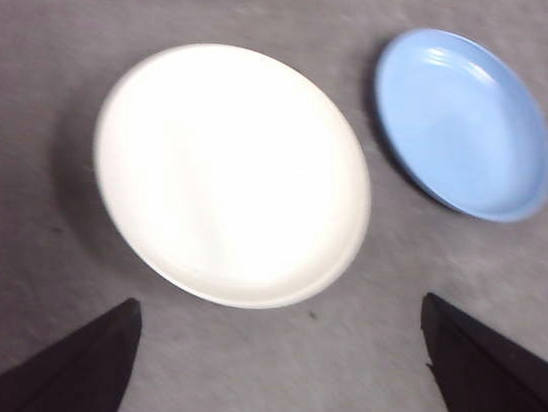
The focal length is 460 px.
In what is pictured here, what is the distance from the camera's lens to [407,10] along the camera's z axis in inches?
19.55

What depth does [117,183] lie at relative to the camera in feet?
1.00

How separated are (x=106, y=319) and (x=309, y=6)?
0.41 metres

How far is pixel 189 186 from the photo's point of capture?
1.106ft

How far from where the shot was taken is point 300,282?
32.6cm

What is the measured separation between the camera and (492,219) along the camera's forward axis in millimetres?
405

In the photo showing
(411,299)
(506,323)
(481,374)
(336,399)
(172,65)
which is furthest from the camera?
(506,323)

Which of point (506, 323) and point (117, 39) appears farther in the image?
point (506, 323)

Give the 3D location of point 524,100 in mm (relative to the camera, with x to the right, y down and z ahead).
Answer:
(267, -113, 484)

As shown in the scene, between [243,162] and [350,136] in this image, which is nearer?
[243,162]

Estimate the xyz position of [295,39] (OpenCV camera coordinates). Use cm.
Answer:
(2.0, -15.6, 42.6)

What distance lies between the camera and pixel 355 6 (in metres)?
0.47

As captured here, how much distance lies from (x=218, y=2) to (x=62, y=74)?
15.4cm

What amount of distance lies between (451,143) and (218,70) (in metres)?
0.24

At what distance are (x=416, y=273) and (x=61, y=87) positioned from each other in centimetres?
31.3

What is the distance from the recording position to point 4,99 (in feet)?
1.04

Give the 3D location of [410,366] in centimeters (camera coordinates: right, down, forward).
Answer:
(10.5, 12.3, 35.3)

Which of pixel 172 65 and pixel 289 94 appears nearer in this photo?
pixel 172 65

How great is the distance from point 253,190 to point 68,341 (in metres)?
0.26

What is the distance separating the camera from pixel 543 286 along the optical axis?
429 mm

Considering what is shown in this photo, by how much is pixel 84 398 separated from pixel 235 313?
9.07 inches

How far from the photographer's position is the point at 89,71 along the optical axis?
1.132 ft

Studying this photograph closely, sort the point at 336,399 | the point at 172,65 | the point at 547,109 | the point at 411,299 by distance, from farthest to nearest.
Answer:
the point at 547,109
the point at 411,299
the point at 172,65
the point at 336,399
